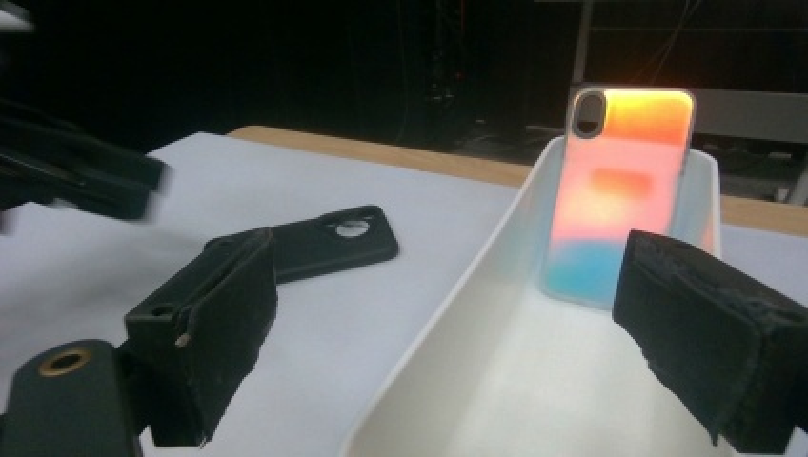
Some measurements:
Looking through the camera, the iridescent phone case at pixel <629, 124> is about 0.267 m away.
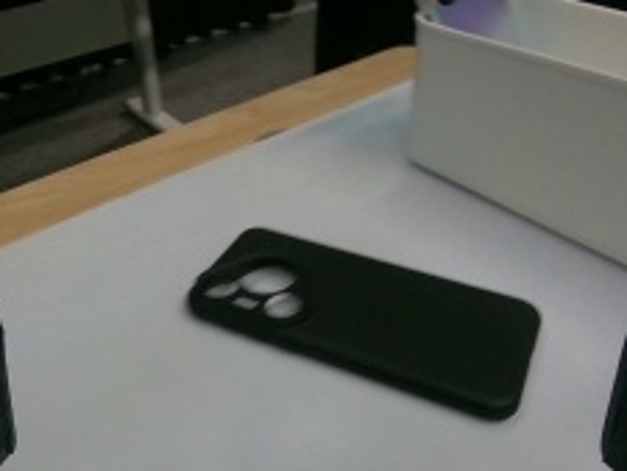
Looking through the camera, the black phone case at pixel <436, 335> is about 0.281 m away.
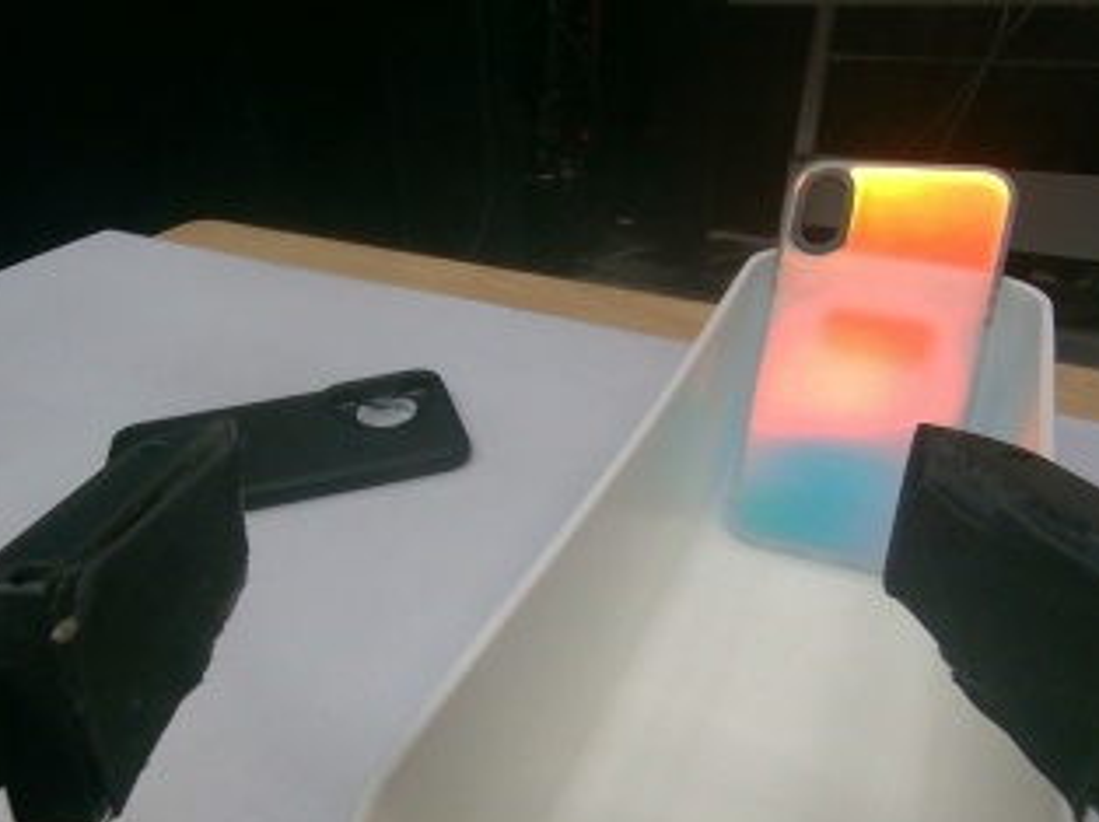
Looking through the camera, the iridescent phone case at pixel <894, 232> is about 0.270 m away.
